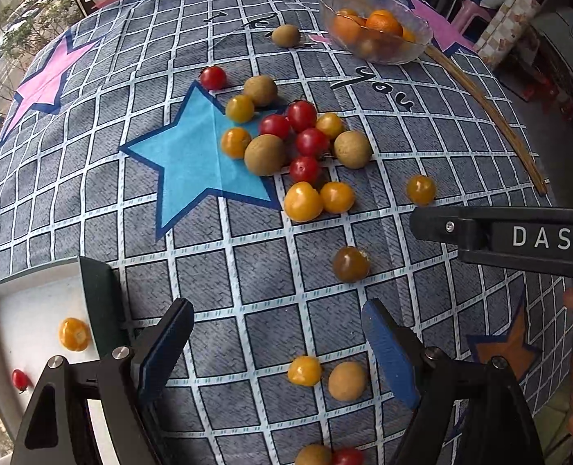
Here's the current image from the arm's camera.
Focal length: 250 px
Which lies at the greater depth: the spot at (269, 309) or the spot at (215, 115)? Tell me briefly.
the spot at (215, 115)
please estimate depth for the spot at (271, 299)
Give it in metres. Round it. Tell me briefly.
Depth: 0.15 m.
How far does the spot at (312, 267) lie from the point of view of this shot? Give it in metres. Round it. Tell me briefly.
Approximately 0.16 m.
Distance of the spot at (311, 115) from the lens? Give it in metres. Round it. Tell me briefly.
Somewhere near 0.17 m.
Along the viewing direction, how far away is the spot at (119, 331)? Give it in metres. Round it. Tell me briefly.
Approximately 0.14 m.
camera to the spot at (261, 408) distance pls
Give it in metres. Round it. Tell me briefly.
I'd say 0.14 m.
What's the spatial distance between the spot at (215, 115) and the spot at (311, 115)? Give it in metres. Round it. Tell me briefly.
It comes to 0.08 m.
